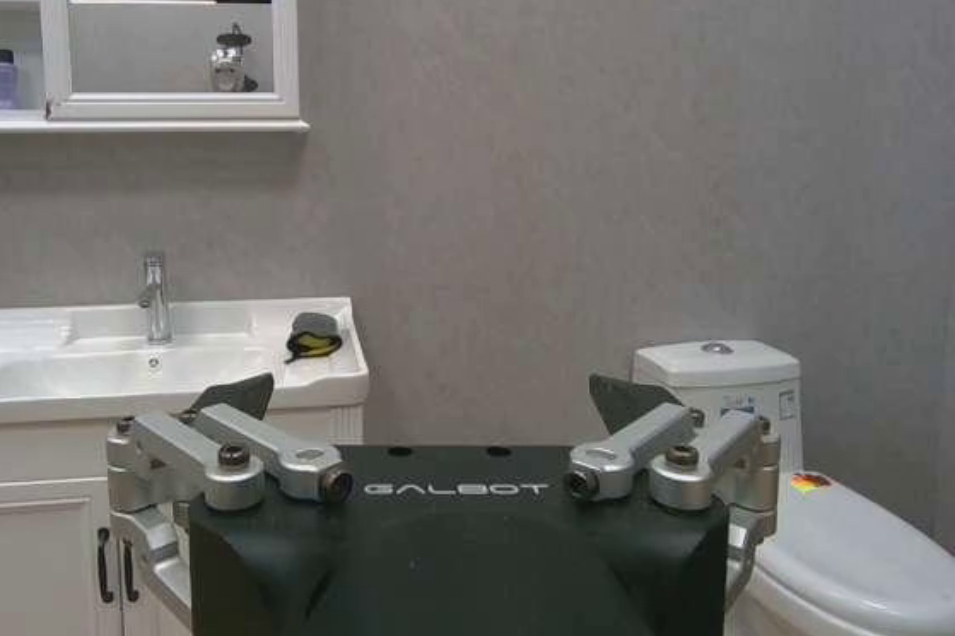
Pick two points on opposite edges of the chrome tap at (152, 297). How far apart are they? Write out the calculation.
Actual size ≈ 19.1 cm
Endpoints: (148, 253), (157, 344)
Apparent size = √((157 - 148)² + (344 - 253)²) = 91 px
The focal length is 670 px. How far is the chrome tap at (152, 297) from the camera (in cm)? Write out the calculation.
Depth = focal length × actual size / apparent size = 670 × 19.1 / 91 = 140.6 cm
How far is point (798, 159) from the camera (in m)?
1.572
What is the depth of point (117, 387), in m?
1.311
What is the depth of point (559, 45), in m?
1.469
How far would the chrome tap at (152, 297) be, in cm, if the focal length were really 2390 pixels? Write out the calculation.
Depth = focal length × actual size / apparent size = 2390 × 19.1 / 91 = 501.6 cm
